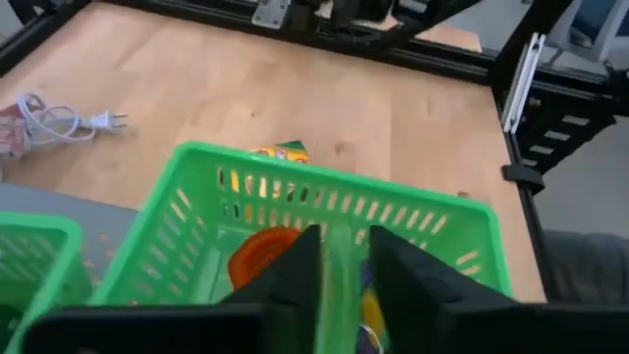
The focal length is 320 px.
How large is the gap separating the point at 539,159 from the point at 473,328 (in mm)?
765

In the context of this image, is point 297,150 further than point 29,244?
Yes

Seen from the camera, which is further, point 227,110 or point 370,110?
point 370,110

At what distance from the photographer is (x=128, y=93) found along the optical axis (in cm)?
43.5

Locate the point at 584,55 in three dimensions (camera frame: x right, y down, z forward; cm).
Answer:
(122.6, -57.2, 144.6)

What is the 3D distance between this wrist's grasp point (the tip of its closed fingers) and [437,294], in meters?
0.05

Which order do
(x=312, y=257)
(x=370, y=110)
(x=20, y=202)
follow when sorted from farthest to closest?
(x=370, y=110) → (x=20, y=202) → (x=312, y=257)

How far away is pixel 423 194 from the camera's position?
0.488ft

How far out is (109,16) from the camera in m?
0.52

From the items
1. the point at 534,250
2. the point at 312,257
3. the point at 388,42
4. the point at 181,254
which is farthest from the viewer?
the point at 388,42

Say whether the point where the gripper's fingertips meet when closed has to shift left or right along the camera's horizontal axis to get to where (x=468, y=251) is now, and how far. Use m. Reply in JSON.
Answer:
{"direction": "right", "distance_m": 0.061}

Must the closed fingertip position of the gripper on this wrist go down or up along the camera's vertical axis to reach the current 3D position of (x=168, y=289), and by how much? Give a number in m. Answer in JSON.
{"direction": "down", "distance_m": 0.031}

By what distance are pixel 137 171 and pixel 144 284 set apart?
0.29m

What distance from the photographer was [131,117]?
0.41 meters

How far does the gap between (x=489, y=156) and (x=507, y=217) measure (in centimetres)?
10.1

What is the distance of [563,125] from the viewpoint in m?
0.59

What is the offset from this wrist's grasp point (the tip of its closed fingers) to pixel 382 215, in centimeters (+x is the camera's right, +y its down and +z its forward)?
(2.3, -0.1, 5.1)

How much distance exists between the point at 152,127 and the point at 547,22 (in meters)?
0.58

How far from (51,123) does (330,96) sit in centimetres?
35.5

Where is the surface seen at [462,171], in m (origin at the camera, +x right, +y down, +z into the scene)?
(0.203, -0.012, 0.443)

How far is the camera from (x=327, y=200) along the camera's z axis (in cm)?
15.8

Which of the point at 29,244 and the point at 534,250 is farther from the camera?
the point at 534,250

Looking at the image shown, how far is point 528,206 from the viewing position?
1.400 feet

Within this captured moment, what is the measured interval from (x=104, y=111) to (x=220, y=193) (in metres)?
0.35

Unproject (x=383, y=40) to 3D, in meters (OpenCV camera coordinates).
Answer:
(0.113, -0.235, 0.534)

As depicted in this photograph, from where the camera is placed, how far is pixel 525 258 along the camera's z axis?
0.38m

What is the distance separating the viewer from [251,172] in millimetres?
151
